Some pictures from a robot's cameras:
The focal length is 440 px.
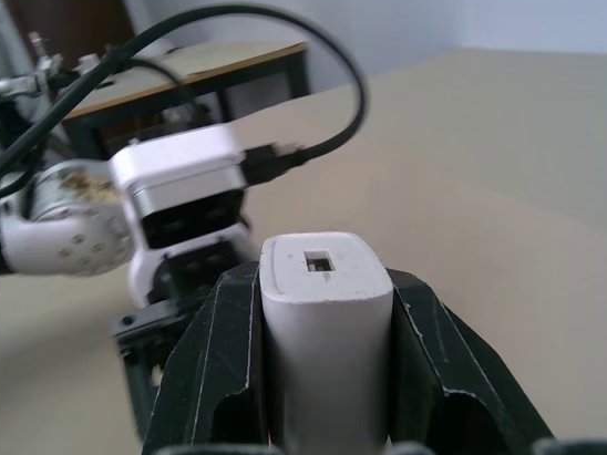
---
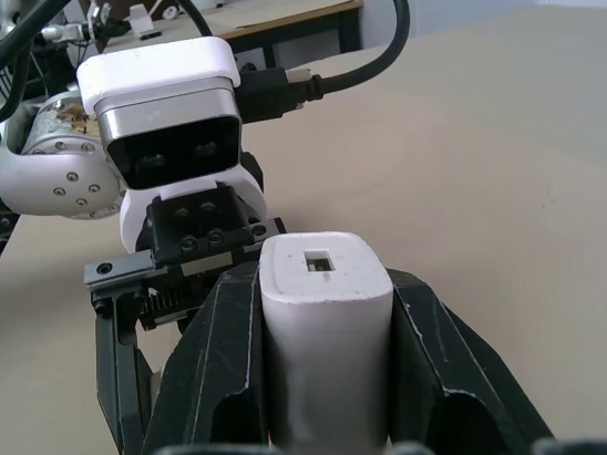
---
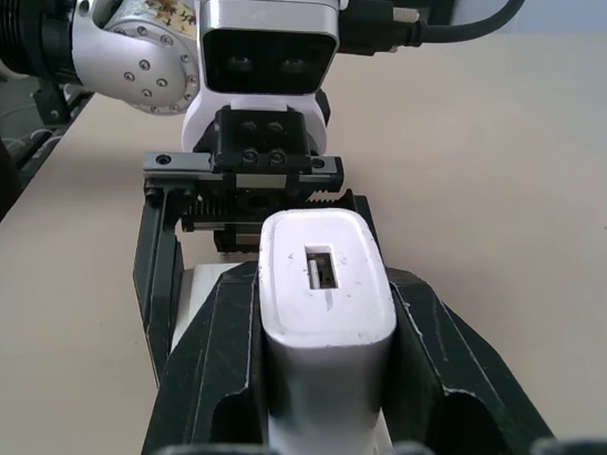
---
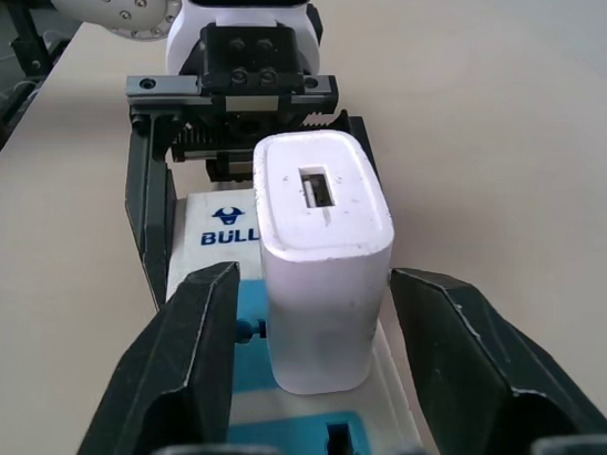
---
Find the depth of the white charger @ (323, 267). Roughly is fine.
Roughly 8cm.
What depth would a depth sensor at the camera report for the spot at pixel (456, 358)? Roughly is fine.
Roughly 7cm.
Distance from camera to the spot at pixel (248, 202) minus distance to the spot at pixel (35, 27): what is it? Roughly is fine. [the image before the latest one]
Roughly -4cm.
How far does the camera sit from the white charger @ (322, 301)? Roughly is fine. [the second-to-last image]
Roughly 7cm.
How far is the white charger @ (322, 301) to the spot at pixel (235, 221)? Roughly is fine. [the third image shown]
Roughly 11cm.
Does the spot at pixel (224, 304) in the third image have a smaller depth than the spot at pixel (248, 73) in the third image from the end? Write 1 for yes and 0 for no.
1
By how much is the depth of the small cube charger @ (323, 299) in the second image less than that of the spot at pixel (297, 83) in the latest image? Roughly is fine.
9cm.
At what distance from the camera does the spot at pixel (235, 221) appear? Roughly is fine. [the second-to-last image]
Roughly 18cm.
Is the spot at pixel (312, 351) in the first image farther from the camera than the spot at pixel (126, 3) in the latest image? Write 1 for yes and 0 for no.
0
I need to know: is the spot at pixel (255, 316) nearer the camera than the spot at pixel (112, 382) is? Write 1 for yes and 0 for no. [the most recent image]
0
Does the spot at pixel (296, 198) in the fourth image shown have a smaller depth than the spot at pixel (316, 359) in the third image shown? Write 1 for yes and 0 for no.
0
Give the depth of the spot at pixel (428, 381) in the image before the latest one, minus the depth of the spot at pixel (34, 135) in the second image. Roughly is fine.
-16cm.
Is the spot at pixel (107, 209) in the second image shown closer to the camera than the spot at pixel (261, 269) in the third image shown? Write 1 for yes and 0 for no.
0
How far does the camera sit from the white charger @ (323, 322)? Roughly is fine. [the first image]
Roughly 7cm.
